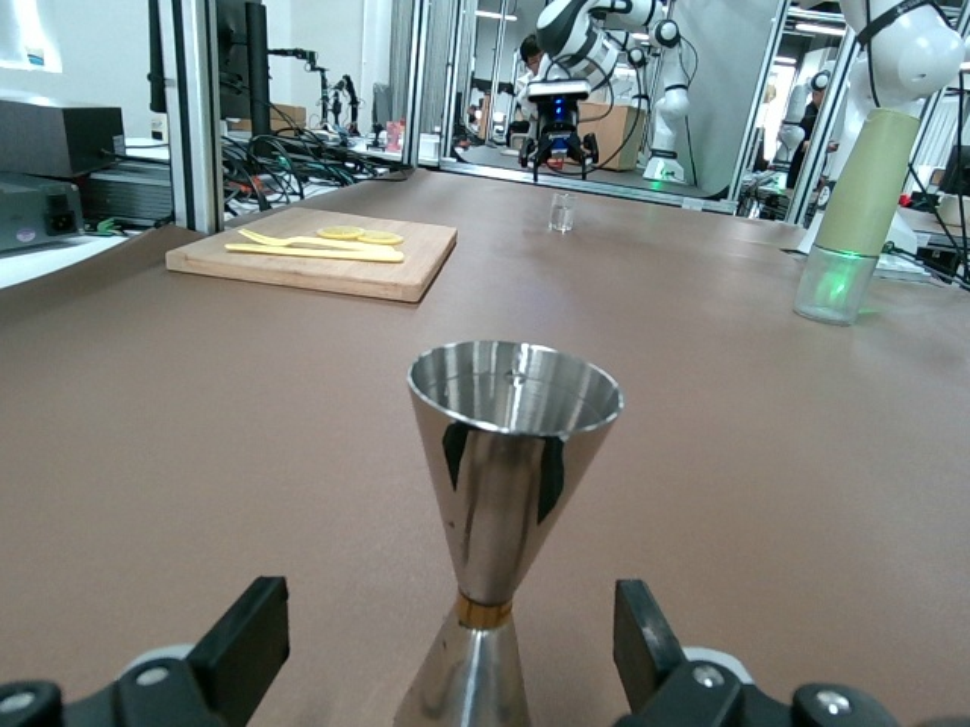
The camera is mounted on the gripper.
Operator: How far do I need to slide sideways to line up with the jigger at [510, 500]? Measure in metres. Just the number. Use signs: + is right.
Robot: 0.014
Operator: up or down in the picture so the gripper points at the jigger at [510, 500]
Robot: up
